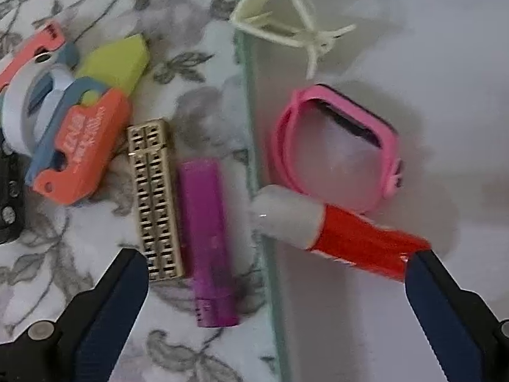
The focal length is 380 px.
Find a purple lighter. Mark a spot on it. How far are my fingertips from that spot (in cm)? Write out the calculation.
Where the fingertips would meet: at (273, 251), depth ≈ 13.1 cm
Purple lighter: at (199, 178), depth ≈ 18.0 cm
Ahead = object depth - fingertip depth = 18.0 - 13.1 = 4.9 cm
Right of the fingertips ≈ -3.6 cm
Down from the fingertips ≈ -2.2 cm
Straight-line distance = √(ahead² + right² + down²) = √(4.9² + (-3.6)² + (-2.2)²) = 6.5 cm
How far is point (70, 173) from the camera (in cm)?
17.7
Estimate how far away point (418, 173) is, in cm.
17.0
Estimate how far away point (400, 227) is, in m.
0.165
